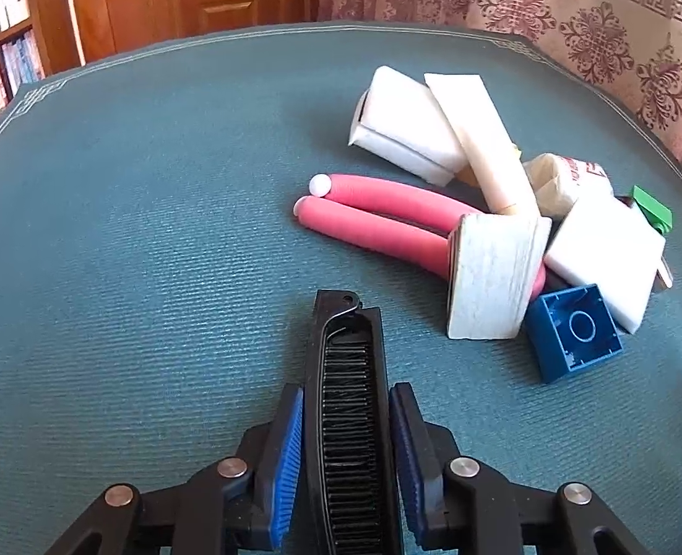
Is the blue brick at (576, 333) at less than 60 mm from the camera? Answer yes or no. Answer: No.
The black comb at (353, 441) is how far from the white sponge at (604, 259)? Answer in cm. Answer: 12.9 cm.
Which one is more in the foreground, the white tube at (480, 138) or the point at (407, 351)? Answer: The point at (407, 351).
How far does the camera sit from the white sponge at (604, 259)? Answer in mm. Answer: 136 mm.
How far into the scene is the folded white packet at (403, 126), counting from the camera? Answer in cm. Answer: 17.8 cm.
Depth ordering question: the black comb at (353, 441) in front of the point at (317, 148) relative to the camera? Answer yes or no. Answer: Yes.
